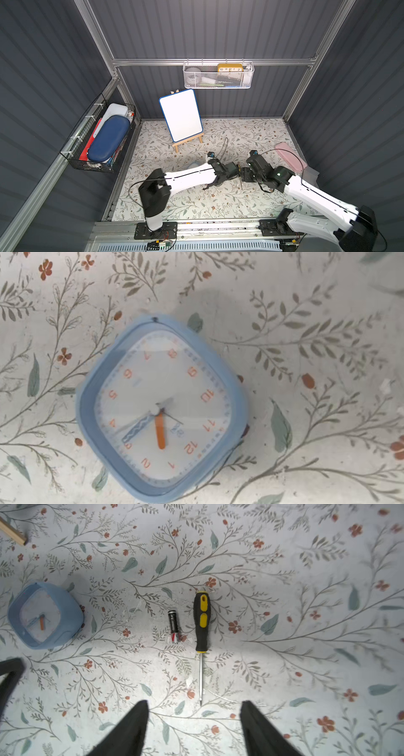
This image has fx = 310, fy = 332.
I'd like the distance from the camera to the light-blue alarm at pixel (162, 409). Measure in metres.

Approx. 0.207 m

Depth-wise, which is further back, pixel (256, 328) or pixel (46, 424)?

Pixel (46, 424)

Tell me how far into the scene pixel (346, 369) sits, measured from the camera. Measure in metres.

Approx. 0.184 m

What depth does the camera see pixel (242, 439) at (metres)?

Approx. 0.194 m

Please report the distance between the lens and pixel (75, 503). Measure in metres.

Approx. 0.223 m

